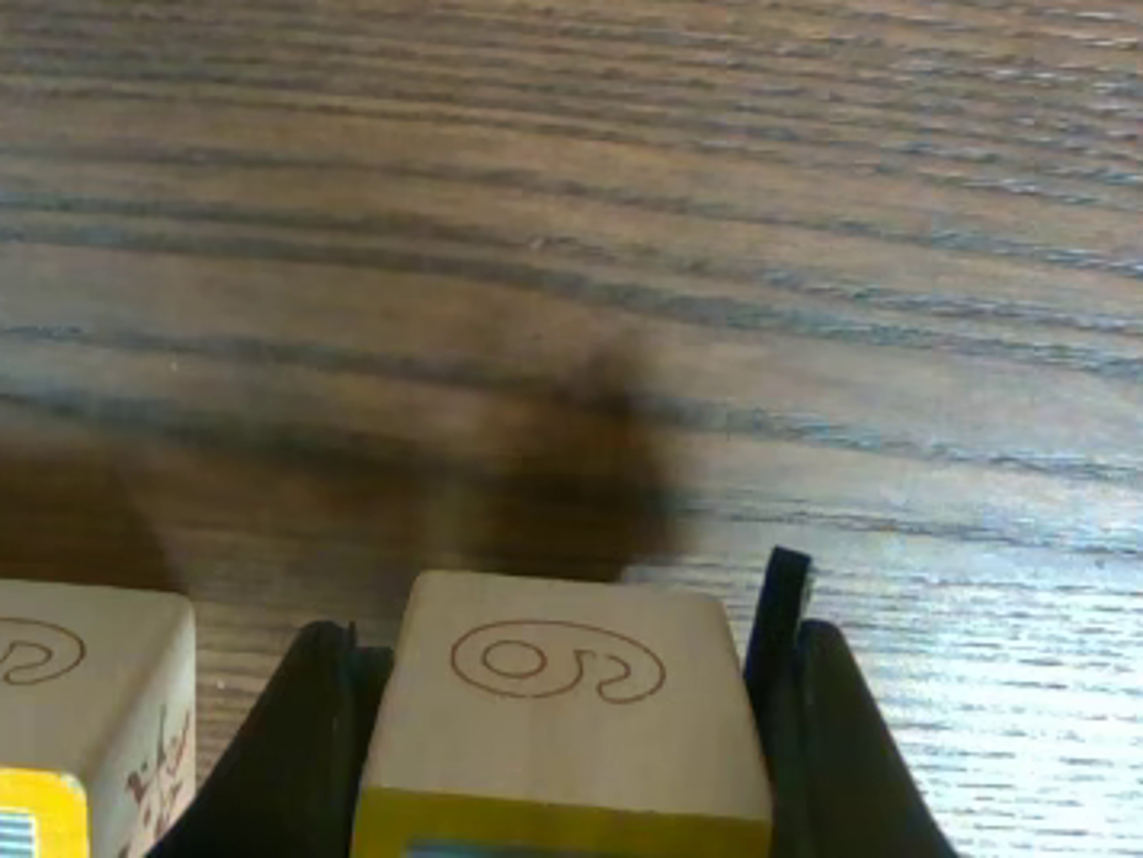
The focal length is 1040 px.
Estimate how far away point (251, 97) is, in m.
0.102
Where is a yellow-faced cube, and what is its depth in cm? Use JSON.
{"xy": [568, 757], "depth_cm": 6.8}
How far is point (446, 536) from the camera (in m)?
0.112
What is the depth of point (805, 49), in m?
0.102
